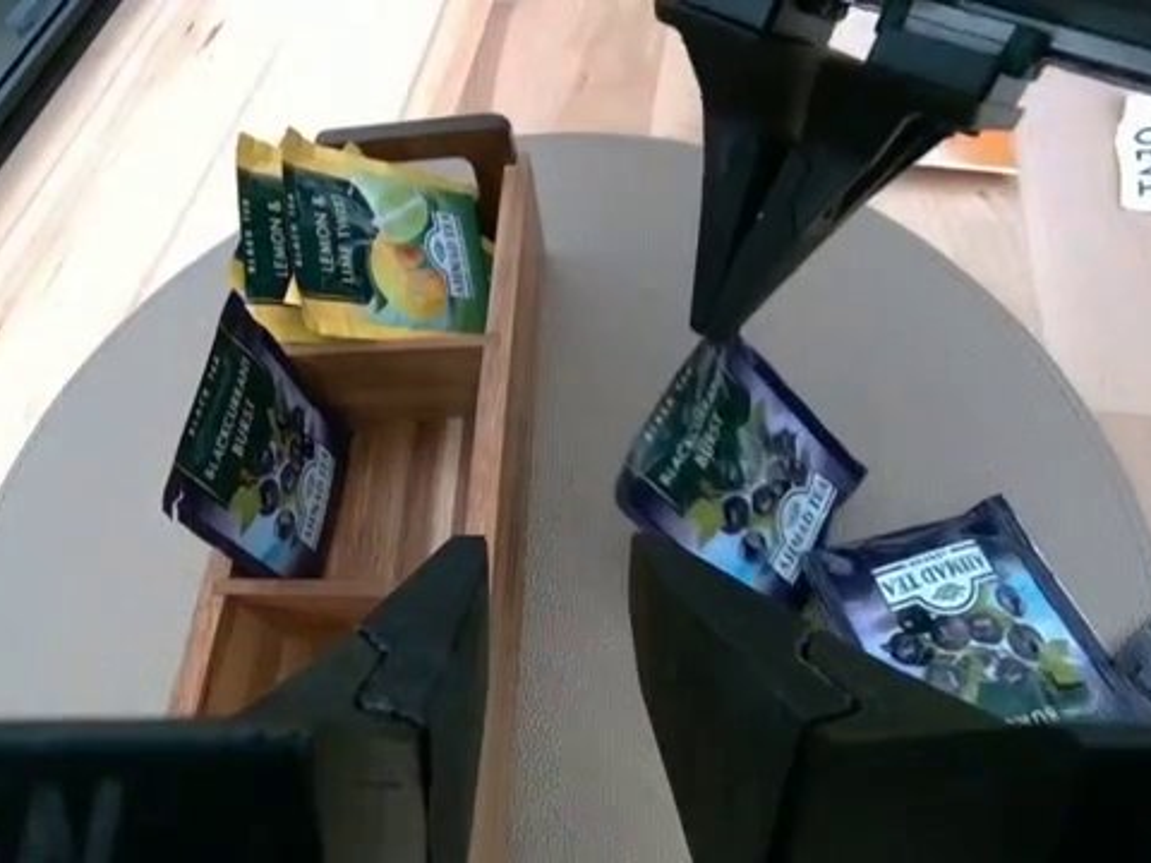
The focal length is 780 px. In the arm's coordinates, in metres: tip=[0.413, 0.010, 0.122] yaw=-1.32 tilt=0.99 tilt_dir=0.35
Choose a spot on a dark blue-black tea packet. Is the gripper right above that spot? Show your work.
Dark blue-black tea packet: at (737, 468)
Going straight down, the gripper lands at: (605, 778)
Offset right in the image ≈ 0.045 m
Offset up in the image ≈ 0.069 m
Image right, in the arm's axes = (cos(yaw), sin(yaw)) = (cos(-1.32), sin(-1.32)) = (0.248, -0.969)
Image up, in the arm's axes = (-sin(yaw), cos(yaw)) = (0.969, 0.248)
Move = offset right × image right + offset up × image up = 0.045 × (0.248, -0.969) + 0.069 × (0.969, 0.248) = (0.078, -0.026) m
New position = tip + move = (0.413, 0.010) + (0.078, -0.026) = (0.491, -0.016) m
Length of the move = √(0.078² + (-0.026)²) = 0.082 m
Lined up (within 0.02 m)? 0.082 ≥ 0.02, so no
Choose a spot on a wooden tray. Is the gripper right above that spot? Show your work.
Wooden tray: at (509, 312)
Going straight down, the gripper lands at: (605, 778)
Offset right in the image ≈ -0.015 m
Offset up in the image ≈ 0.123 m
Image right, in the arm's axes = (cos(yaw), sin(yaw)) = (cos(-1.32), sin(-1.32)) = (0.248, -0.969)
Image up, in the arm's axes = (-sin(yaw), cos(yaw)) = (0.969, 0.248)
Move = offset right × image right + offset up × image up = -0.015 × (0.248, -0.969) + 0.123 × (0.969, 0.248) = (0.115, 0.045) m
New position = tip + move = (0.413, 0.010) + (0.115, 0.045) = (0.528, 0.055) m
Length of the move = √(0.115² + 0.045²) = 0.123 m
Lined up (within 0.02 m)? 0.123 ≥ 0.02, so no
